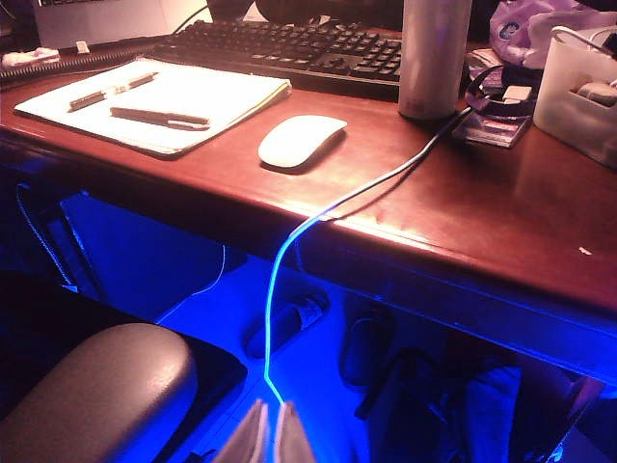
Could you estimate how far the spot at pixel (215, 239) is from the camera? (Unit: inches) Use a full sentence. The distance from the camera to the spot at pixel (215, 239) is 16 in.
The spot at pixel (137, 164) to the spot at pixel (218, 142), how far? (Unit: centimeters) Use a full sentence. The distance of the spot at pixel (137, 164) from the spot at pixel (218, 142) is about 9 cm.
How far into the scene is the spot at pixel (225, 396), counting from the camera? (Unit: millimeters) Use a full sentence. Looking through the camera, the spot at pixel (225, 396) is about 514 mm away.
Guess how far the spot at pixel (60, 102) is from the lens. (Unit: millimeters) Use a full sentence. Relative to the camera, the spot at pixel (60, 102) sits at a depth of 580 mm.
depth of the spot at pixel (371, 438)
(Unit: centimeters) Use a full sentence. From the viewpoint of this photo, the spot at pixel (371, 438) is 102 cm away.
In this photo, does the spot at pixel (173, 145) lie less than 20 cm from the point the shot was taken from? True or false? False.
